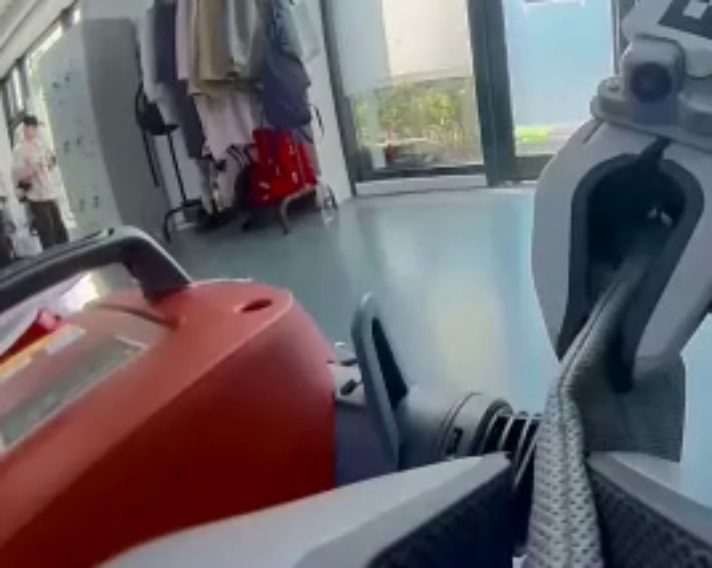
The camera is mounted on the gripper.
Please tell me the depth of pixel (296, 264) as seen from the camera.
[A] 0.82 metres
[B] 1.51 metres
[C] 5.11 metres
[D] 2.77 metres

B

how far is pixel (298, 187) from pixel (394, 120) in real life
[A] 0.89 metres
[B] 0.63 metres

B

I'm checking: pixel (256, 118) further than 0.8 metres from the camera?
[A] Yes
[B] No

A

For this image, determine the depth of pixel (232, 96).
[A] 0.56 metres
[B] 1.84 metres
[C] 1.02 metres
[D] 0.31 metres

B

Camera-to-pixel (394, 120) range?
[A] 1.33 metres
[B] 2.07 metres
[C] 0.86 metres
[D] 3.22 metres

B

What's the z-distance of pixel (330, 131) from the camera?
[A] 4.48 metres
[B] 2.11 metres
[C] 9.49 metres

B

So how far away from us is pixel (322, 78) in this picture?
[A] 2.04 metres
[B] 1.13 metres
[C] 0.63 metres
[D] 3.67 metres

A

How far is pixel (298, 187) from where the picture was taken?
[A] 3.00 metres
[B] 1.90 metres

B

